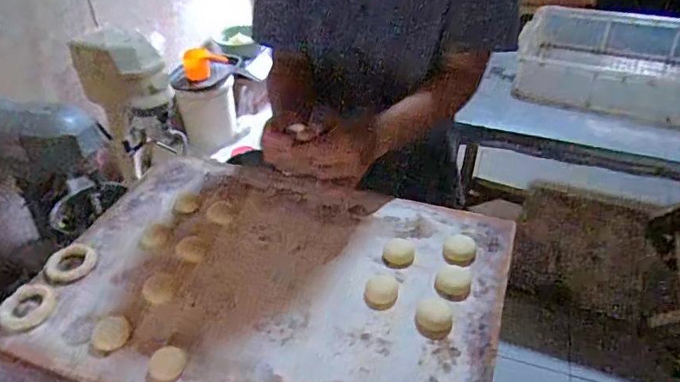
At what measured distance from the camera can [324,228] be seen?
75.5 cm

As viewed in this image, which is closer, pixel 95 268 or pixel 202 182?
pixel 95 268

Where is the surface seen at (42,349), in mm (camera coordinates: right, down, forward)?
(-368, 196, 624)

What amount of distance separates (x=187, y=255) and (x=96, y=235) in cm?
17.4

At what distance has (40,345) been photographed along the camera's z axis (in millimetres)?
629

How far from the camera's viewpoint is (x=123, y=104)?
7.249 feet

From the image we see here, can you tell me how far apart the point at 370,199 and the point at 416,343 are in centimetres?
27.5

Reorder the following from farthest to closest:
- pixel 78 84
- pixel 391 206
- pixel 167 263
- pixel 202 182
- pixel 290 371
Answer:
pixel 78 84
pixel 202 182
pixel 391 206
pixel 167 263
pixel 290 371

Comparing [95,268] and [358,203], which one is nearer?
[95,268]

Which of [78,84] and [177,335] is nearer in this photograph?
[177,335]

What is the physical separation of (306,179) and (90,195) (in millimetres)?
1454

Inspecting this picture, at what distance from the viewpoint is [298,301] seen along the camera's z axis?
2.164 ft

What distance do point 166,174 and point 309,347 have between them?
0.470 m

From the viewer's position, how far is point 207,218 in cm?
80.4

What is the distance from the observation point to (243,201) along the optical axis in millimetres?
825

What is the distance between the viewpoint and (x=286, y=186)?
823mm

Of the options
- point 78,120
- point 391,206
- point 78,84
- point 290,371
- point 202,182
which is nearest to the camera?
point 290,371

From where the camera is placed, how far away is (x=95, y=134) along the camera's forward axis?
6.000 feet

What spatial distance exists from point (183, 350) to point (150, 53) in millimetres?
1773

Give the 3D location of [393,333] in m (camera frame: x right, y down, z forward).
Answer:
(0.064, 0.170, 0.616)

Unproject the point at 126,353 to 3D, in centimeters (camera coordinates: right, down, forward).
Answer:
(-25.9, 19.7, 61.5)

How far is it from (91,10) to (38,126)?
921 mm

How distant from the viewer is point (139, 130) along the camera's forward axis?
7.642 feet
